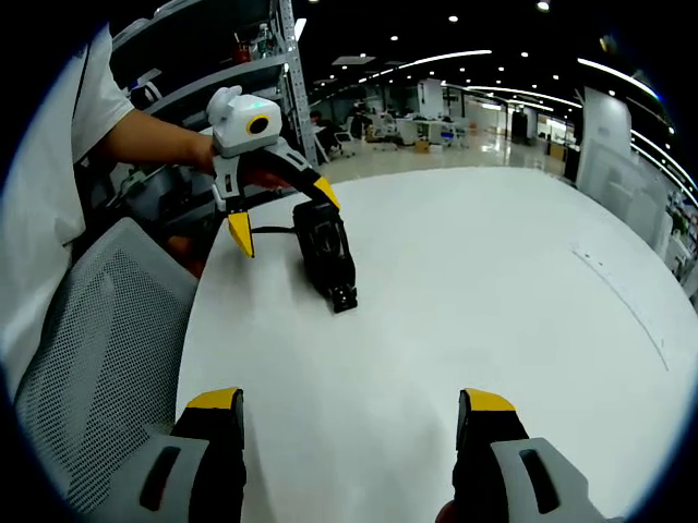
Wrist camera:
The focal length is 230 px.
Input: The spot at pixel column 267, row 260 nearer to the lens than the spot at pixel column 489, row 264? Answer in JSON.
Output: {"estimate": false}
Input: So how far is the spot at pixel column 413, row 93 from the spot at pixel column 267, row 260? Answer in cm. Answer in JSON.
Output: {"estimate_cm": 588.2}
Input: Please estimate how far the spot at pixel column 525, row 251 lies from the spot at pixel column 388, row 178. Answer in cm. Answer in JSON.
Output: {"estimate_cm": 37.0}
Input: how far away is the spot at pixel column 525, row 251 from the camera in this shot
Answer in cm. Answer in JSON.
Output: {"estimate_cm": 26.0}
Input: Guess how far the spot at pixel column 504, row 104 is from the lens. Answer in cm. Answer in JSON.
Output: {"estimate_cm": 331.1}
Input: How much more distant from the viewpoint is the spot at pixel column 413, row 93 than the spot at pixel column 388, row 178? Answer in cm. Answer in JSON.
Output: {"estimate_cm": 352.6}
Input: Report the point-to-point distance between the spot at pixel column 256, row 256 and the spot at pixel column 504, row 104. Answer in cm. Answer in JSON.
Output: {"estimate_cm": 610.0}
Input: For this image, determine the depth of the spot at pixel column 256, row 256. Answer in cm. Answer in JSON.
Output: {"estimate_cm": 32.9}
